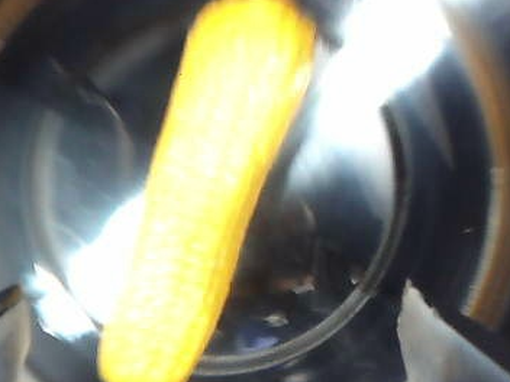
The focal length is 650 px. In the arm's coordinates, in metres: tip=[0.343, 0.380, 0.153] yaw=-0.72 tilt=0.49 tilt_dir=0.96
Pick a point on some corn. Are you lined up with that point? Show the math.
Corn: pixel (206, 194)
Where the gripper would land: (223, 289)
Gap right in the picture: about -0.005 m
Gap up in the picture: about 0.027 m
Picture right, in the arm's axes = (cos(yaw), sin(yaw)) = (cos(-0.72), sin(-0.72)) = (0.752, -0.659)
Picture up, in the arm's axes = (-sin(yaw), cos(yaw)) = (0.659, 0.752)
Move = gap right * picture right + gap up * picture up = -0.005 * (0.752, -0.659) + 0.027 * (0.659, 0.752) = (0.014, 0.024) m
Goal = tip + move = (0.343, 0.380) + (0.014, 0.024) = (0.357, 0.404) m
Distance to move = sqrt(0.014^2 + 0.024^2) = 0.028 m
Lined up (within 0.02 m)? 0.028 >= 0.02, so no
